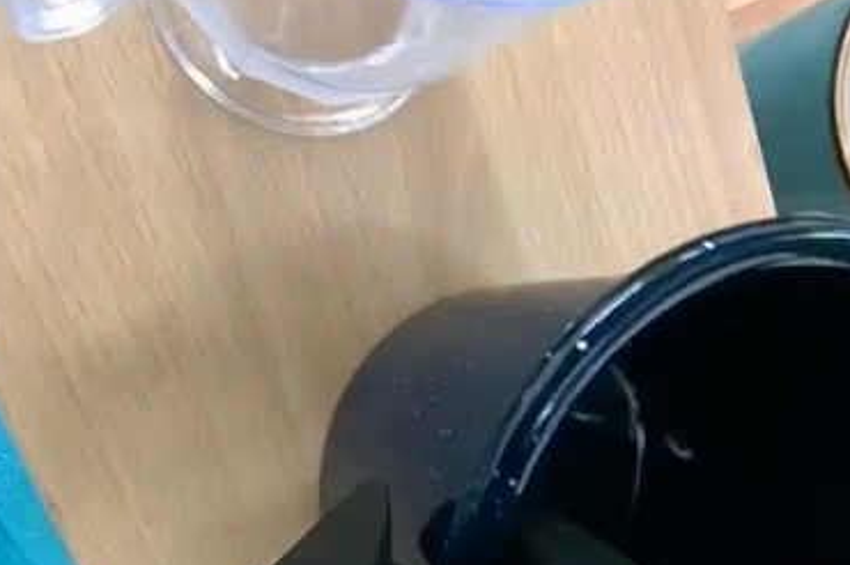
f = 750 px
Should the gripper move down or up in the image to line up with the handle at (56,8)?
up

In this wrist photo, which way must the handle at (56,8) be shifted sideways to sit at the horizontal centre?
right

